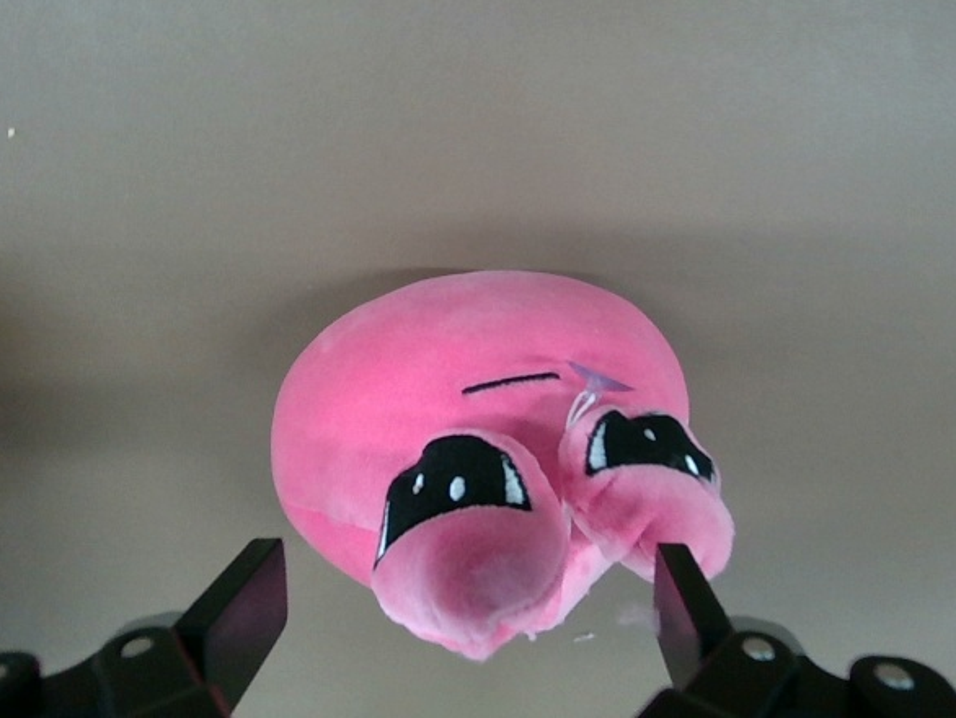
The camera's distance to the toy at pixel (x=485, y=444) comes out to 18.2 cm.
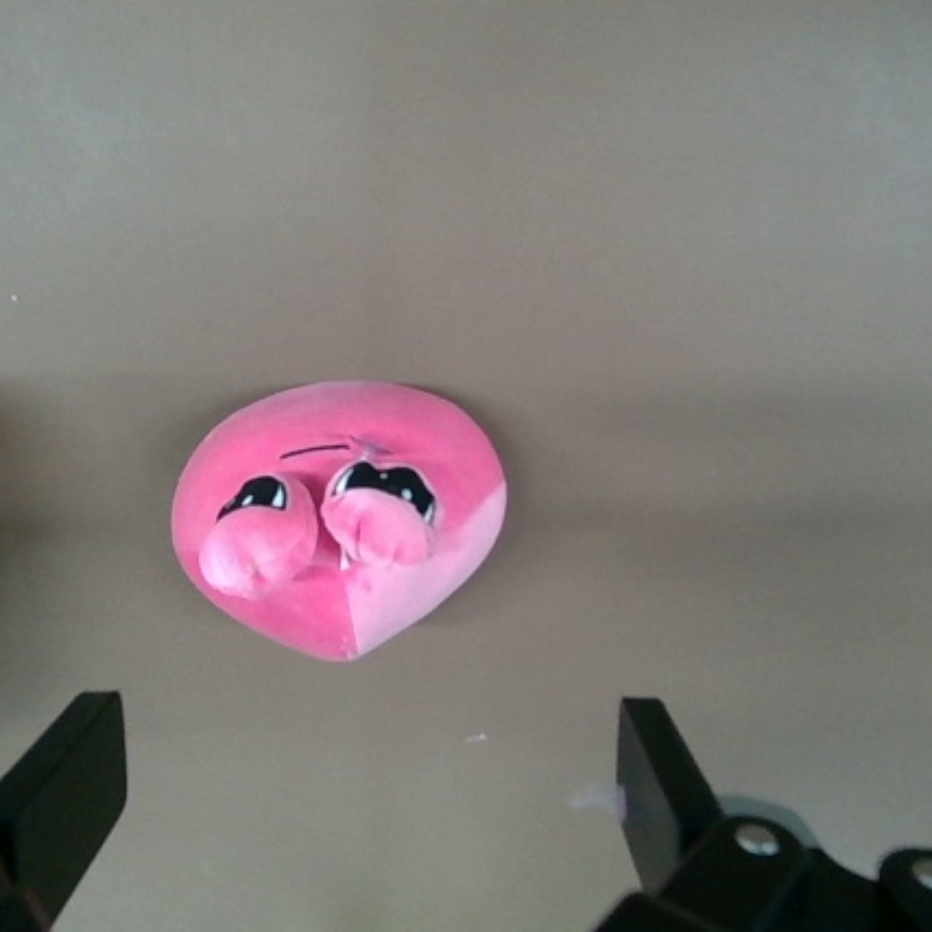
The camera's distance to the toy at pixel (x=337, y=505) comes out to 37.1 cm.
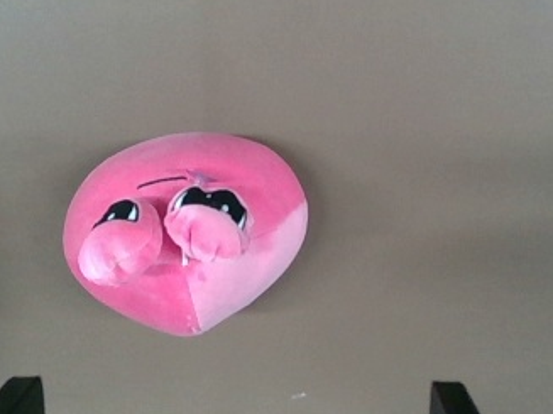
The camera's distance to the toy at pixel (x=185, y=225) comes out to 40.2 cm.
